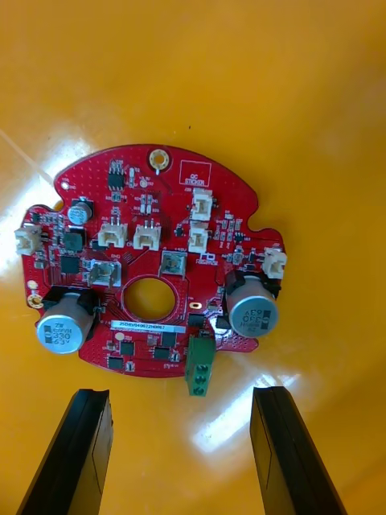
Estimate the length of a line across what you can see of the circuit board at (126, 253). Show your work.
True size ≈ 7.1 cm
Edge pixels: (22, 225), (224, 281)
Size in pixels = √((224 - 22)² + (281 - 225)²) = 210 px
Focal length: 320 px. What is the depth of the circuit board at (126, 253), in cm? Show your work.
Depth = focal length × true size / size in pixels = 320 × 7.1 / 210 = 10.8 cm
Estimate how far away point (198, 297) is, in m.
0.114
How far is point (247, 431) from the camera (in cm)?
13.8
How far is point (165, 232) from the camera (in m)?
0.105
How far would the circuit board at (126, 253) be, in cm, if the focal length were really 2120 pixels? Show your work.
Depth = focal length × true size / size in pixels = 2120 × 7.1 / 210 = 71.7 cm
